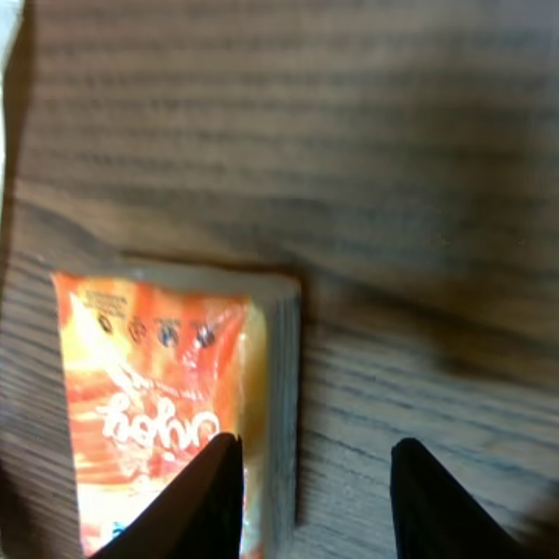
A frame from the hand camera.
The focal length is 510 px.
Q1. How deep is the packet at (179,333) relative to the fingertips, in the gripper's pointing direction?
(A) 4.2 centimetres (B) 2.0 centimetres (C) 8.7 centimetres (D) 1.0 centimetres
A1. B

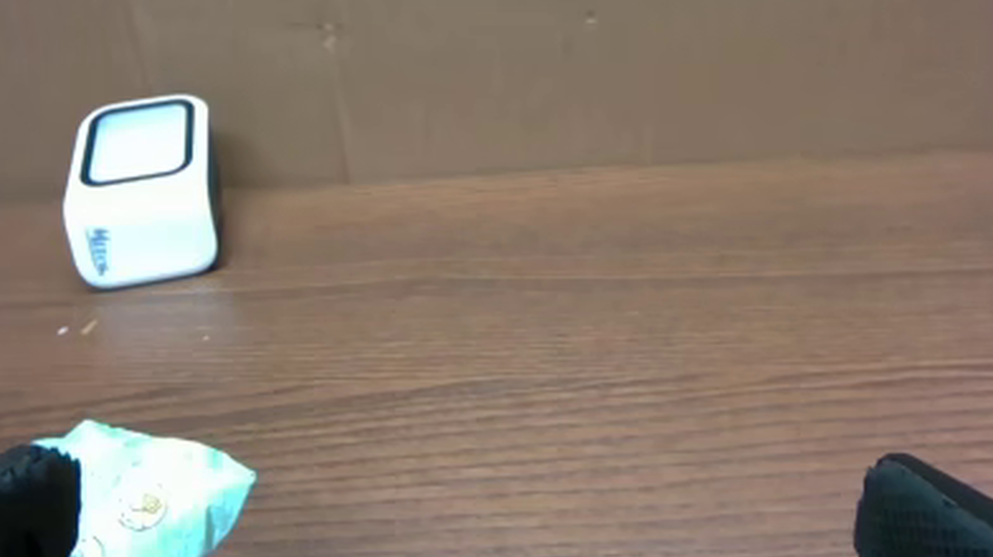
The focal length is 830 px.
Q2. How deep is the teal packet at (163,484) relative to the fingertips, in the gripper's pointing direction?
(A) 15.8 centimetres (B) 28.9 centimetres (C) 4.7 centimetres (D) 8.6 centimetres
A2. D

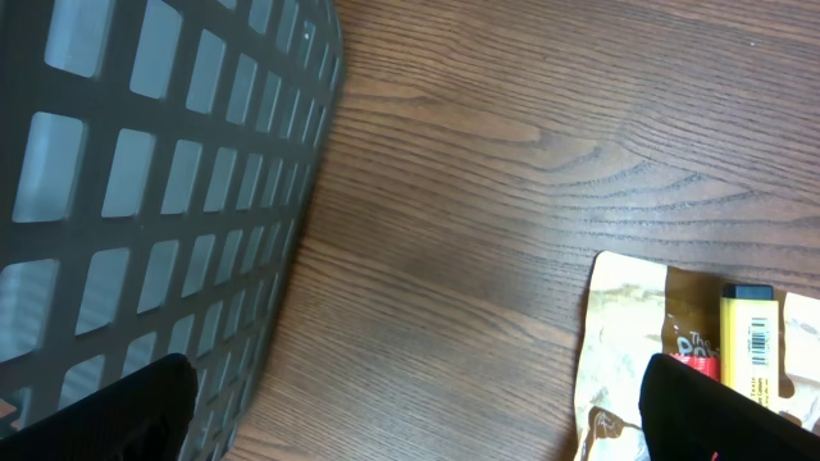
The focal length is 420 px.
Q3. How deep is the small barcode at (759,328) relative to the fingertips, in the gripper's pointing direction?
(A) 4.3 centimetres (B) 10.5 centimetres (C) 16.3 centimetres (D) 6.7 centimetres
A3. B

